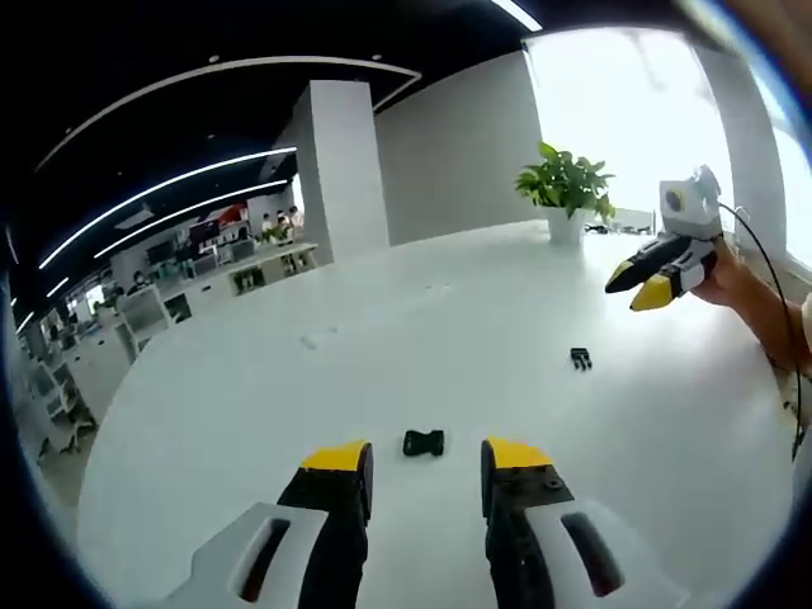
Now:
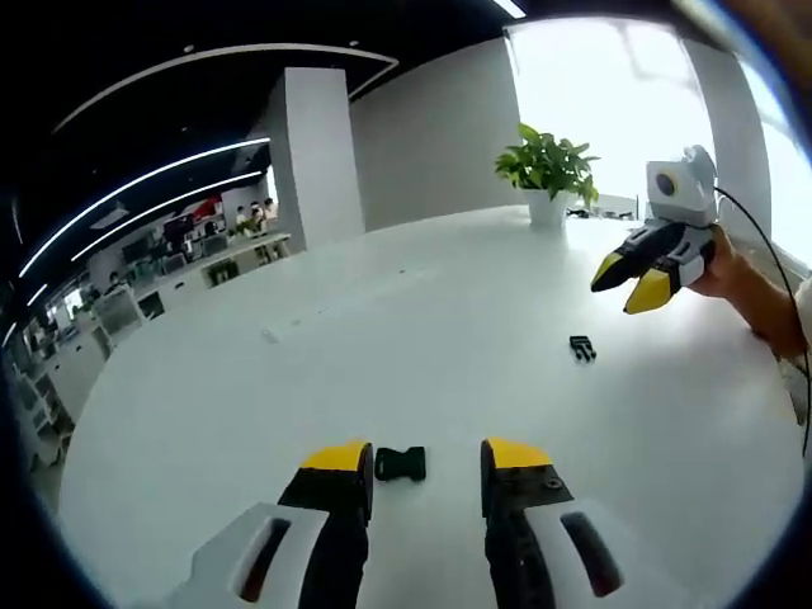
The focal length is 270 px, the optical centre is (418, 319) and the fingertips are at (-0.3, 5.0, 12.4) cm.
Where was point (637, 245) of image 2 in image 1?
[648, 255]
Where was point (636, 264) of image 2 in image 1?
[645, 271]
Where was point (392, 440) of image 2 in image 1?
[416, 426]
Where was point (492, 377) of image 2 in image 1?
[504, 382]
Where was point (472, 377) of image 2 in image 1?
[486, 381]
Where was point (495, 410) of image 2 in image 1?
[507, 414]
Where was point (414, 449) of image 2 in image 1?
[435, 432]
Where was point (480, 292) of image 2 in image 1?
[497, 306]
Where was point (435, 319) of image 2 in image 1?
[456, 329]
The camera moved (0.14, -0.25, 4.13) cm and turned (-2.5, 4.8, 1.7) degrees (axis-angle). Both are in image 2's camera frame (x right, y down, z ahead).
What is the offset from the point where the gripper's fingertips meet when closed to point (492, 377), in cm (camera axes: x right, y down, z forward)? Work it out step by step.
Same point in image 1: (504, 382)
Lens distortion: too large to triangulate
Depth by eye ≈ 20.1 cm
Right of the camera ≈ 5.8 cm
Down from the camera ≈ 4.5 cm
From the fingertips = (right, down, depth) − fingertips = (5.8, 4.5, 20.1) − (-0.3, 5.0, 12.4) = (6.1, -0.5, 7.7) cm
Between the fingers? no
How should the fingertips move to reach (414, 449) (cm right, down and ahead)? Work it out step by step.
Same point in image 1: (435, 432)
Lens distortion: too large to triangulate
Depth by eye ≈ 14.5 cm
Right of the camera ≈ -0.2 cm
Down from the camera ≈ 7.6 cm
From the fingertips = (right, down, depth) − fingertips = (-0.2, 7.6, 14.5) − (-0.3, 5.0, 12.4) = (0.1, 2.6, 2.1) cm
Between the fingers? no
